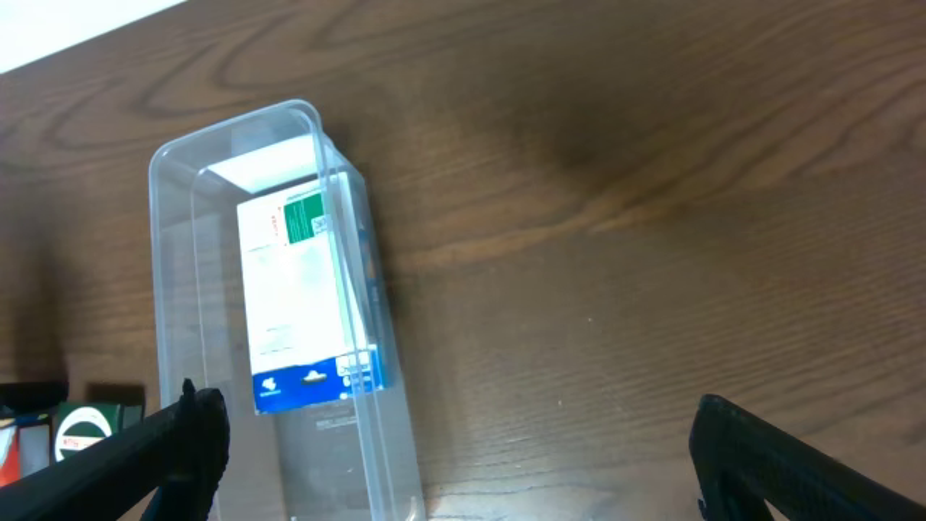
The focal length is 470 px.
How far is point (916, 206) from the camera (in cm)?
30.7
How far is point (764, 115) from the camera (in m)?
0.34
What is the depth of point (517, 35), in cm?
39.4
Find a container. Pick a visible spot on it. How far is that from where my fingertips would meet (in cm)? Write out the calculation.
Where the fingertips would meet: at (457, 430), depth ≈ 9.5 cm
Container: at (379, 433), depth ≈ 30.8 cm
Ahead = object depth − fingertip depth = 30.8 − 9.5 = 21.3 cm
Right of the fingertips ≈ -5.2 cm
Down from the fingertips ≈ 8.0 cm
Distance = √(ahead² + right² + down²) = √(21.3² + (-5.2)² + 8.0²) = 23.3 cm
